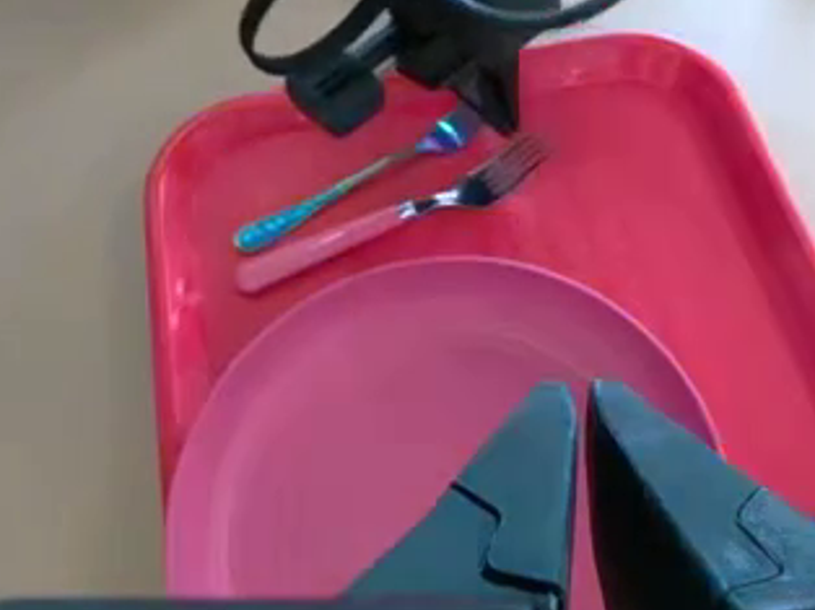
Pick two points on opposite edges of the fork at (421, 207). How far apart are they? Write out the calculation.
True span ≈ 19.6 cm
Edge pixels: (239, 289), (545, 153)
Apparent span = sqrt((545 - 239)^2 + (289 - 153)^2) = 335 px
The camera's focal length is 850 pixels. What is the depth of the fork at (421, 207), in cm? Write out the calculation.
Depth = focal length * true span / apparent span = 850 * 19.6 / 335 = 49.7 cm
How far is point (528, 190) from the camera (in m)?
0.505
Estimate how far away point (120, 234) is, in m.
0.485
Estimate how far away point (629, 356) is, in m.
0.421
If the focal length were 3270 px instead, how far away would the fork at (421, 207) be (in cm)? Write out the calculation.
Depth = focal length * true span / apparent span = 3270 * 19.6 / 335 = 191.3 cm
